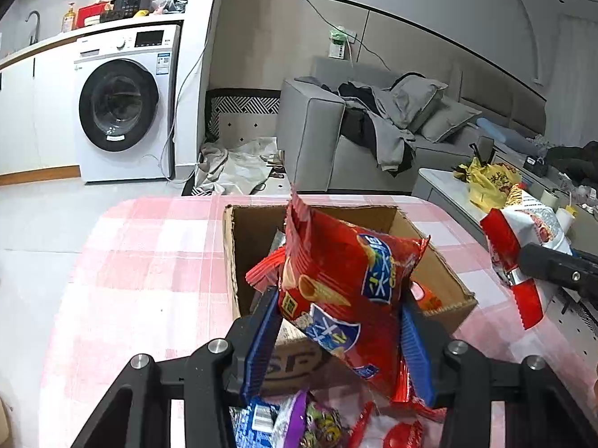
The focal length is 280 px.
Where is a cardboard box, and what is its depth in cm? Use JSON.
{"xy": [250, 227], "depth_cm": 37.1}
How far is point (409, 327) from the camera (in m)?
0.093
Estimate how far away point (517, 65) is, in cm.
290.9
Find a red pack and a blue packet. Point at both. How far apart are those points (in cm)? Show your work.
Red pack: pixel (344, 273), depth ≈ 9.8 cm
Blue packet: pixel (252, 423), depth ≈ 21.6 cm
Gap across the image ≈ 20.7 cm
Depth gap = 21.6 - 9.8 = 11.8 cm
Total distance = √(gap across the image² + depth gap²) = √(20.7² + 11.8²) = 23.8 cm
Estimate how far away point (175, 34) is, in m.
1.246
